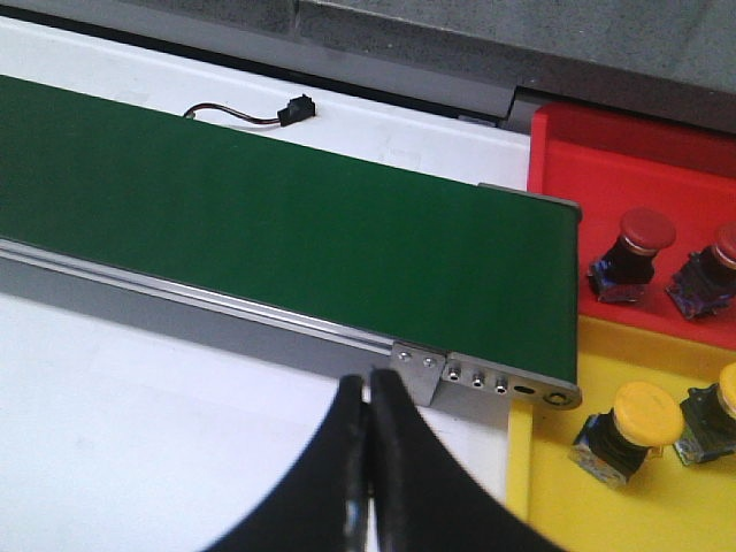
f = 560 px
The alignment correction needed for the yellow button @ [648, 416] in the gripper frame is 15 centimeters to the right and 12 centimeters down.
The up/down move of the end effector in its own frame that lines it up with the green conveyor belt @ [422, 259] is 6 centimeters down.
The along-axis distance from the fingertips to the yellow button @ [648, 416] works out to 17 centimeters.
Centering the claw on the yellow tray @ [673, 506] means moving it 19 centimeters to the right and 20 centimeters down.
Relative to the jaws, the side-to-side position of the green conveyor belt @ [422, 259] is 3 centimeters to the right.
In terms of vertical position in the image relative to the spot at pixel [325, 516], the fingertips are further up.
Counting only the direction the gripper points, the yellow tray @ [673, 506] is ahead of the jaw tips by 19 centimeters.
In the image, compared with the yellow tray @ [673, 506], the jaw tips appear higher.
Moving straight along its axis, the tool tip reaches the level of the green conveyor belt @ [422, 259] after 26 centimeters.
